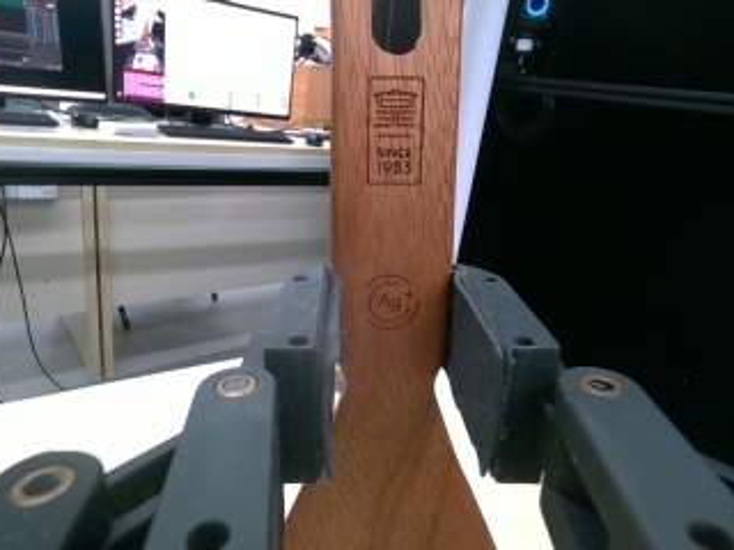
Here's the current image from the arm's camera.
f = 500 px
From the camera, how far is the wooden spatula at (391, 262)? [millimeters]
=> About 89 mm
